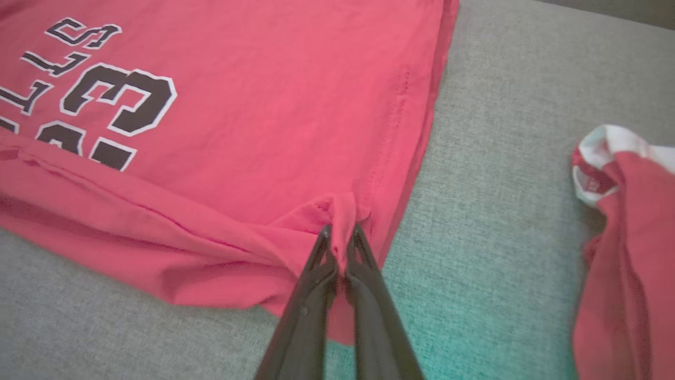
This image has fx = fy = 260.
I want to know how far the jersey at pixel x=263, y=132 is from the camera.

Roughly 5.4 in from the viewpoint.

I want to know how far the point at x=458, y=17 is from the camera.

Roughly 6.8 in from the viewpoint.

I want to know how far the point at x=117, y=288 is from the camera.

Roughly 4.8 in from the viewpoint.

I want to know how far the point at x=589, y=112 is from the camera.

Roughly 5.4 in from the viewpoint.

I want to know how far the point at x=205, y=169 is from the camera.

Roughly 5.2 in from the viewpoint.

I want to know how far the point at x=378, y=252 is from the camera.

Roughly 4.4 in from the viewpoint.

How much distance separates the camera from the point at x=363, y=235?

Maybe 3.7 in.

